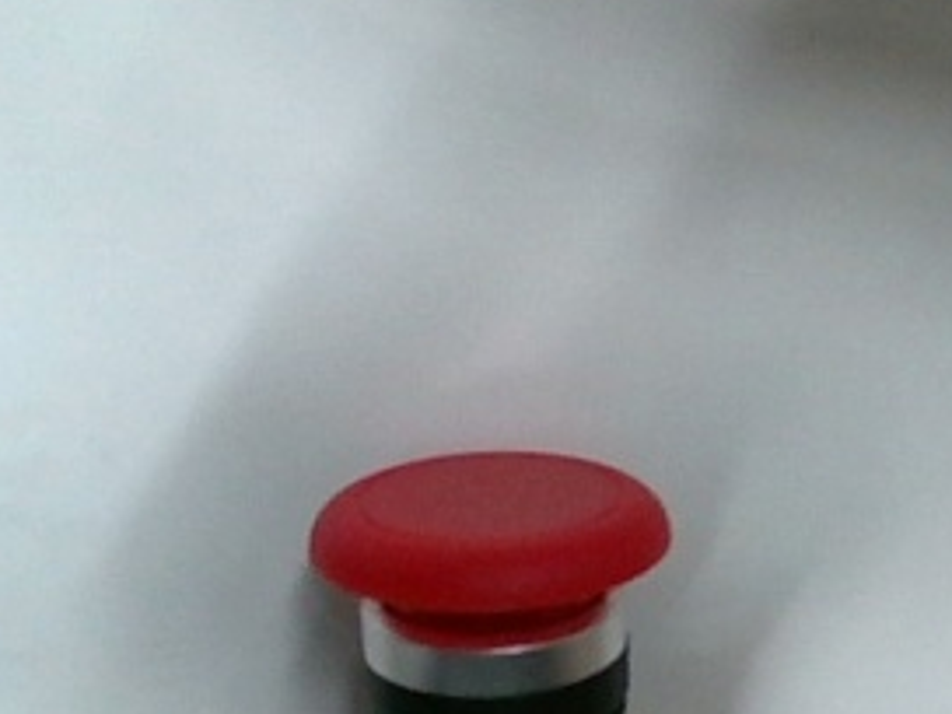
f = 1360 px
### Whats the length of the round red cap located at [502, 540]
0.040m

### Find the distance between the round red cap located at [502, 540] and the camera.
0.149m

